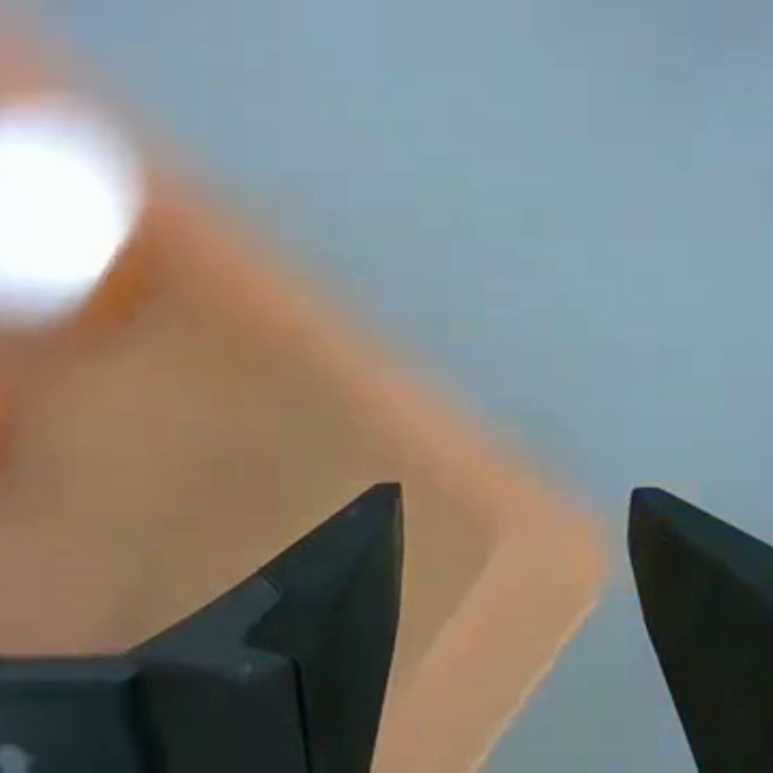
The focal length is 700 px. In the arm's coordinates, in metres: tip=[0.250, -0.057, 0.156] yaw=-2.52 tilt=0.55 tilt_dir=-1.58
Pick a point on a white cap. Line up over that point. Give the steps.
White cap: at (24, 215)
Where the gripper would land: (341, 481)
Gap right in the picture ≈ -0.092 m
Gap up in the picture ≈ 0.069 m
Picture right, in the arm's axes = (cos(yaw), sin(yaw)) = (cos(-2.52), sin(-2.52)) = (-0.813, -0.582)
Picture up, in the arm's axes = (-sin(yaw), cos(yaw)) = (0.582, -0.813)
Move = gap right × picture right + gap up × picture up = -0.092 × (-0.813, -0.582) + 0.069 × (0.582, -0.813) = (0.115, -0.003) m
New position = tip + move = (0.250, -0.057) + (0.115, -0.003) = (0.365, -0.060) m
Length of the move = √(0.115² + (-0.003)²) = 0.115 m
Lined up already (within 0.02 m)? 0.115 ≥ 0.02, so no
